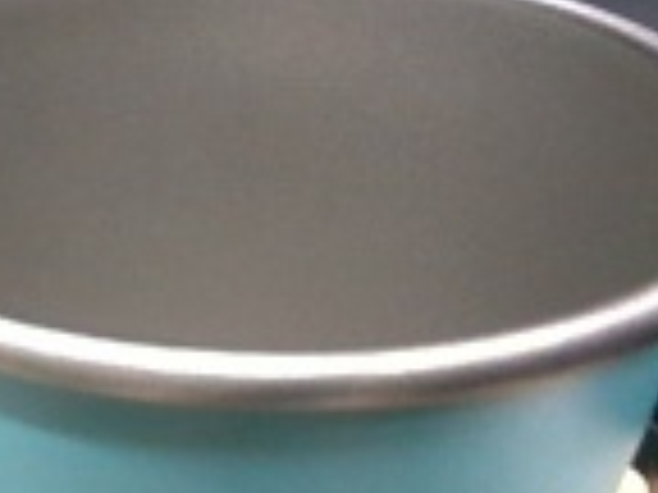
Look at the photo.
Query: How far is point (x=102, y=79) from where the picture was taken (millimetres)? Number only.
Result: 114
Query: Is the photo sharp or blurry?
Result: Blurry and low in detail
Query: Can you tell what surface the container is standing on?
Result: No, the container fills most of the view and its base is out of frame.
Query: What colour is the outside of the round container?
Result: Turquoise blue
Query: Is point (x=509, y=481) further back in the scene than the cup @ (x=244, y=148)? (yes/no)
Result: No.
